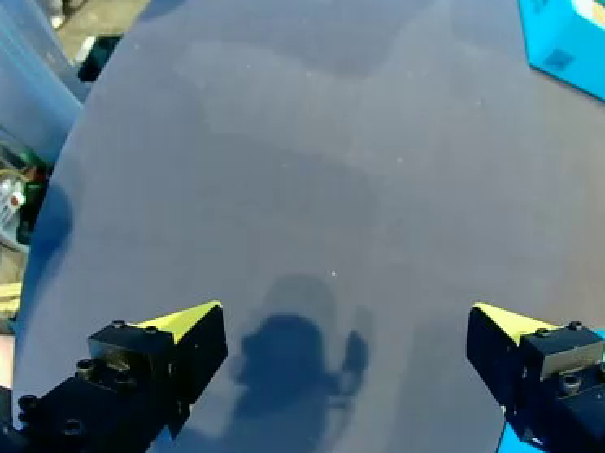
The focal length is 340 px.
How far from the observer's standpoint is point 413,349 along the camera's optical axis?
0.34m

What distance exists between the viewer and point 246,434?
1.063ft

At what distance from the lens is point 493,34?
42.8 cm

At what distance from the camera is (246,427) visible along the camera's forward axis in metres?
0.33

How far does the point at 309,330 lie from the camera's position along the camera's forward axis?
1.141 feet

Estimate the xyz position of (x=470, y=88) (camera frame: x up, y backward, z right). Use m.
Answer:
(0.189, -0.405, 0.231)

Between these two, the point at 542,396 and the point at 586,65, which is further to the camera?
the point at 586,65

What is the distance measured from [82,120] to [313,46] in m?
0.35

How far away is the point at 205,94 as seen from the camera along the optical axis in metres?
0.41

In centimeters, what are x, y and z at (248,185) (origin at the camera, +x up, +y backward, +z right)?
(4.5, -38.0, -6.2)

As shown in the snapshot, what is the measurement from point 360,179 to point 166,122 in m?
0.25

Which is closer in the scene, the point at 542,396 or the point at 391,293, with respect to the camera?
the point at 542,396

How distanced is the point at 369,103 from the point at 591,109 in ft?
1.32

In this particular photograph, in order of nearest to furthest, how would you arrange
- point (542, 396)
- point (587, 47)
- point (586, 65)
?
point (542, 396) < point (587, 47) < point (586, 65)

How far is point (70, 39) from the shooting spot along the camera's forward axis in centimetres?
136.5

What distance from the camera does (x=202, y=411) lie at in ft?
1.08

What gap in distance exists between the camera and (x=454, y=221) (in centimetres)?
36.8

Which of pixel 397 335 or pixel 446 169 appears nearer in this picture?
pixel 397 335

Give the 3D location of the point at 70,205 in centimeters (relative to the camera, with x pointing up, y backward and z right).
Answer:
(1.7, -37.7, -30.7)

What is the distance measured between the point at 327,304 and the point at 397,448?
0.19 metres

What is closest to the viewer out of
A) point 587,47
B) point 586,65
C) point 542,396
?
point 542,396

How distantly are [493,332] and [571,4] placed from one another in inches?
19.38

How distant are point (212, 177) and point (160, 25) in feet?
0.93
